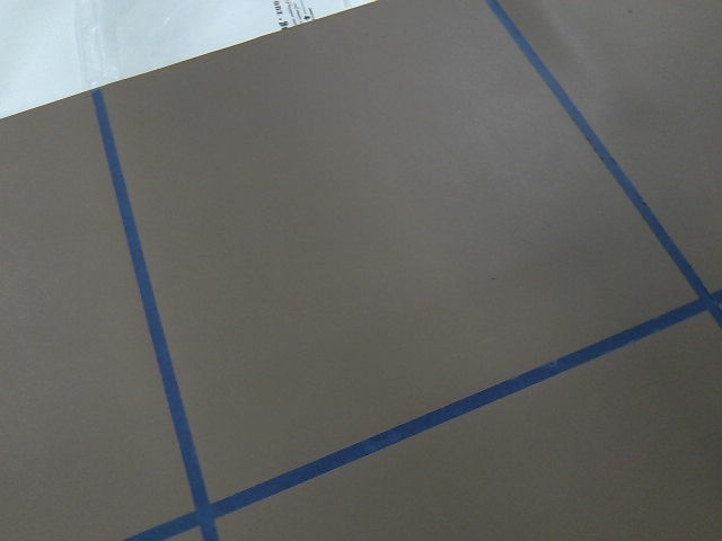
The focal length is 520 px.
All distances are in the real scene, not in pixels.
point-to-point distance pixel (389, 357)–pixel (254, 150) = 8.8 in
pixel (53, 140) z-depth = 18.9 in
pixel (467, 254) distance to camera = 16.7 in
pixel (487, 328) depth from viewpoint = 15.7 in
front-most of pixel (336, 426), pixel (254, 150) = pixel (336, 426)
pixel (487, 328) to pixel (467, 254) dist = 2.5 in
